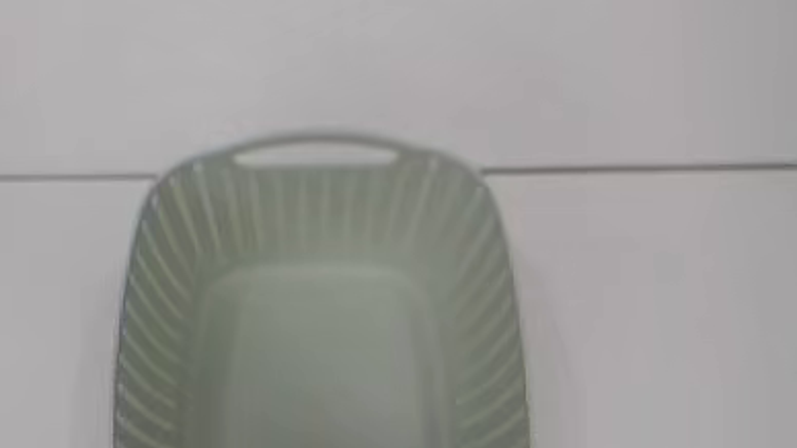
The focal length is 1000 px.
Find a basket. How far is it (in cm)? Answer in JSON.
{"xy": [167, 372], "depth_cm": 46.0}
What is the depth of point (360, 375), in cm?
49.7
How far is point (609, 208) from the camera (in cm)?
52.3
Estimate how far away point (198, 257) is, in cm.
47.5
